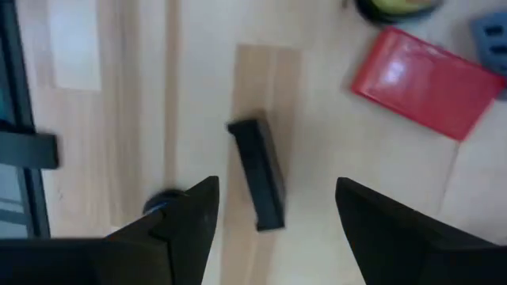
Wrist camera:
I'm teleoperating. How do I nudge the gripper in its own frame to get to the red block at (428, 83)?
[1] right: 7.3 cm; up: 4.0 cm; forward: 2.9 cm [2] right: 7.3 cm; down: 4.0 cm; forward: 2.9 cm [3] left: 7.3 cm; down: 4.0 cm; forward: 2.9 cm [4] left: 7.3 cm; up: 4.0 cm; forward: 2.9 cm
1
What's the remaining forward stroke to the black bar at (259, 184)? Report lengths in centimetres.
1.8 cm
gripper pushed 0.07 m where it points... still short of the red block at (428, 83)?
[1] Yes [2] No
2
